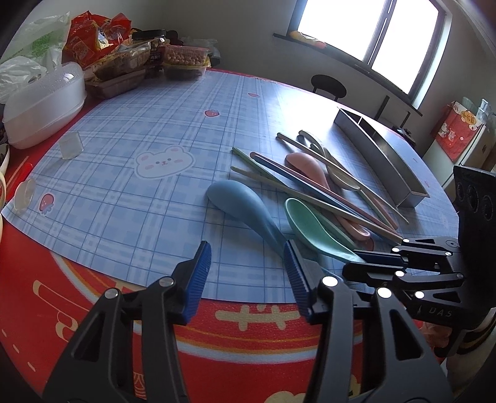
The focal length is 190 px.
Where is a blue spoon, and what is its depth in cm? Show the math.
Position in the image: (233, 197)
Endpoints: (244, 223), (262, 200)
Span in pixels = sqrt((262 - 244)^2 + (223 - 200)^2) = 29 px
Actual span: about 2.4 cm
Depth = focal length * actual span / span in pixels = 190 * 2.4 / 29 = 15.7 cm
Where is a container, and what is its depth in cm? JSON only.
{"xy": [174, 55], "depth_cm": 32.5}
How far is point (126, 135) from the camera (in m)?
0.21
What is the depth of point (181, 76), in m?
0.37
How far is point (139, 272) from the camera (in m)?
0.12
